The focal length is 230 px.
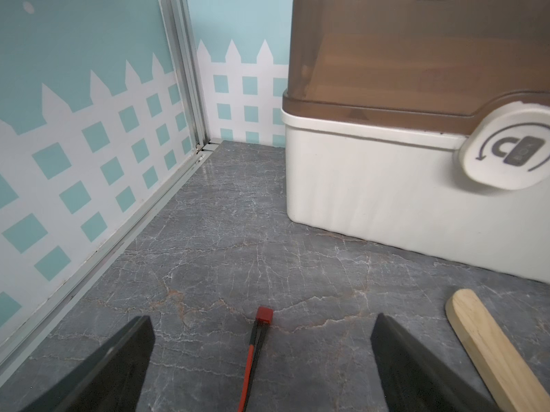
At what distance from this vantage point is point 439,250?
237mm

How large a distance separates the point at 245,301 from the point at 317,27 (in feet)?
0.70

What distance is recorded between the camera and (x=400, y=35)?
144 millimetres

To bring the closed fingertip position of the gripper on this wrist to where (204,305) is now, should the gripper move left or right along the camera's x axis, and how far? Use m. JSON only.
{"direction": "left", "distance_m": 0.059}

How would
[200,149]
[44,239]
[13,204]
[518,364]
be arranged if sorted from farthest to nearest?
[200,149], [44,239], [13,204], [518,364]

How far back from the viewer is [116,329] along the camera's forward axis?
192 mm

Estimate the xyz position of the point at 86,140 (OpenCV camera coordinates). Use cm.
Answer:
(-23.8, -7.7, 27.3)

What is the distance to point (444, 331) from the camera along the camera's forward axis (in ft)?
0.67

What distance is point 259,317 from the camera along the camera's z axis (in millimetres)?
199

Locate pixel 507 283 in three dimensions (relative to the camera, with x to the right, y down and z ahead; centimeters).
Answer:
(22.1, 6.9, 23.7)

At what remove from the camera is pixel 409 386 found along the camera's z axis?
82 mm

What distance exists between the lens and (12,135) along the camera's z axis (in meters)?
0.20

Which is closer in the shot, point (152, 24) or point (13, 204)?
point (13, 204)

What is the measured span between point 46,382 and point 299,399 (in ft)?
0.62

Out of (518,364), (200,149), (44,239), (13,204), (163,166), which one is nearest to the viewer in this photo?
(518,364)

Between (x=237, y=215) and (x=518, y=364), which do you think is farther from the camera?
(x=237, y=215)

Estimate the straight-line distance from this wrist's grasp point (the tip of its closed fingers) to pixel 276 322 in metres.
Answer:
0.12

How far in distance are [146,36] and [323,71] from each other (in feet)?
1.05

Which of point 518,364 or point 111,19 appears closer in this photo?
point 518,364

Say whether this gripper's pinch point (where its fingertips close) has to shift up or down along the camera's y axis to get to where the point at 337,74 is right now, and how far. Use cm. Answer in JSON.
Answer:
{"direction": "up", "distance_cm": 13.6}

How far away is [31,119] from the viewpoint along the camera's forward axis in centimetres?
21.5

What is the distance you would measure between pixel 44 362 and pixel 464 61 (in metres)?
0.36

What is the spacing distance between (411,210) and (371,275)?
7.1 centimetres

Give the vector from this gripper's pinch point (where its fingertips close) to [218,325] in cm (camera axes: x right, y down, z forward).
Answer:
(-4.3, 4.8, 10.2)

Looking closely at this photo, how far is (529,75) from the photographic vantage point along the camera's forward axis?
0.14 metres

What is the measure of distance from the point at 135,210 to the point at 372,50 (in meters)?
0.38

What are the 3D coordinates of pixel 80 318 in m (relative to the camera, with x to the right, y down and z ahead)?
(-0.175, 0.095, 0.197)
